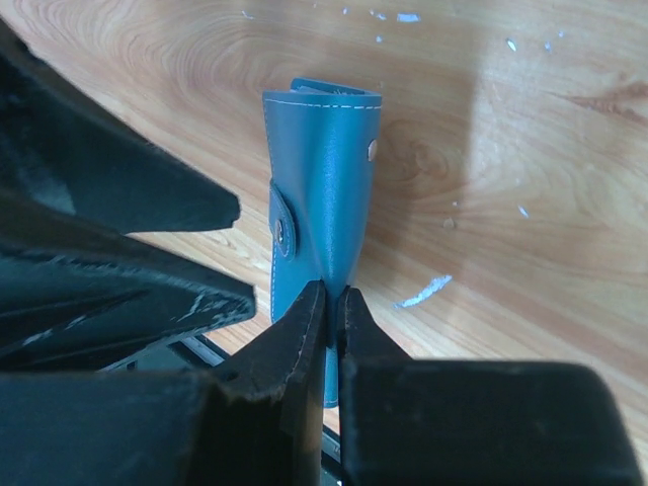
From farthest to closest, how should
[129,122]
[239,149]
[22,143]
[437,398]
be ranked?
[129,122] > [239,149] > [22,143] > [437,398]

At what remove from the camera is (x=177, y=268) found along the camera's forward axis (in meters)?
0.118

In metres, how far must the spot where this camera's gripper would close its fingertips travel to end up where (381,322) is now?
0.059

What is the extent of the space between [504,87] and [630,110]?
37 mm

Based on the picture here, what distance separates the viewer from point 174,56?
228mm

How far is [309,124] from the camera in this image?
4.93 inches

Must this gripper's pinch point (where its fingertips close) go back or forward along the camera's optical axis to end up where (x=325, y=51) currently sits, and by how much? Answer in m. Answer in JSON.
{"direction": "forward", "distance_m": 0.024}

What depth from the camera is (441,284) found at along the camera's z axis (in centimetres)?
17.4

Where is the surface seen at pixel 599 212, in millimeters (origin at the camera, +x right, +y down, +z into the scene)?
(88, -10, 132)

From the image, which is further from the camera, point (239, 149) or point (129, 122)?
point (129, 122)

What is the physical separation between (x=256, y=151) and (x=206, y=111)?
0.125ft

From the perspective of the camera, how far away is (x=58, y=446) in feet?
0.104

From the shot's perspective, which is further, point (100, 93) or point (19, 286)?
point (100, 93)

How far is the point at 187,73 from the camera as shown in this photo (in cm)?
22.6

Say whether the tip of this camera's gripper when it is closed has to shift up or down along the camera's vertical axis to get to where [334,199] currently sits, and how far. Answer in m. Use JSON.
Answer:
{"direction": "up", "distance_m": 0.030}

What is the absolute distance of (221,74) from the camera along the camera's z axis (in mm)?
213

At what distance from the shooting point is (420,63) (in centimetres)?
15.2

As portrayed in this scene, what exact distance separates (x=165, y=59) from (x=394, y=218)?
0.499 ft

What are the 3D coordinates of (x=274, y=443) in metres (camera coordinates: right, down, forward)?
(-0.006, 0.025, 0.054)

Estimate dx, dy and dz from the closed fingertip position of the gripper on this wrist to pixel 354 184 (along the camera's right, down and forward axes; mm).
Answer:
(5, -34, -23)

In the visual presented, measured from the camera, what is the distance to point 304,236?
0.145 m

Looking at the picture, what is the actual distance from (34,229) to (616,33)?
0.155 m

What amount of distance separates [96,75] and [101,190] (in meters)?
0.166

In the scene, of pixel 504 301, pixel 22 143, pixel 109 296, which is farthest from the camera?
pixel 504 301

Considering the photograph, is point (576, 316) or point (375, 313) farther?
point (375, 313)

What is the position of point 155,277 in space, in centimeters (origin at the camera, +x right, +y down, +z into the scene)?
(-4.3, 0.9, 11.3)

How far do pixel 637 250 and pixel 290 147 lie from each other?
11.3 cm
